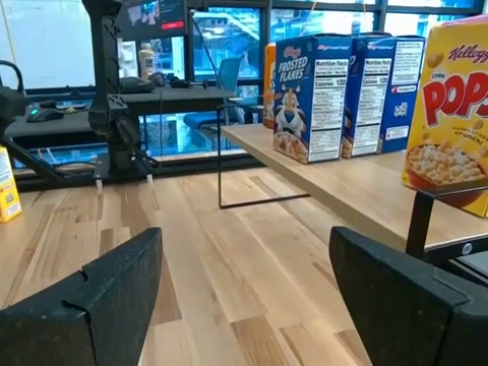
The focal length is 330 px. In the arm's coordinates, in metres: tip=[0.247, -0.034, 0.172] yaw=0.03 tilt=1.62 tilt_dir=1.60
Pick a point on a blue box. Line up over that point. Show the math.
Blue box: at (373, 46)
Where the gripper would land: below the image
Gap right in the image ≈ 0.137 m
Gap up in the image ≈ 0.242 m
Image right, in the arm's axes = (cos(yaw), sin(yaw)) = (cos(0.03), sin(0.03)) = (1.000, 0.030)
Image up, in the arm's axes = (-sin(yaw), cos(yaw)) = (-0.030, 1.000)
Move = gap right × image right + gap up × image up = 0.137 × (1.000, 0.030) + 0.242 × (-0.030, 1.000) = (0.130, 0.246) m
Target = tip + move = (0.247, -0.034) + (0.130, 0.246) = (0.377, 0.212) m
Length of the move = √(0.130² + 0.246²) = 0.278 m
Lined up already (within 0.02 m)? 0.278 ≥ 0.02, so no
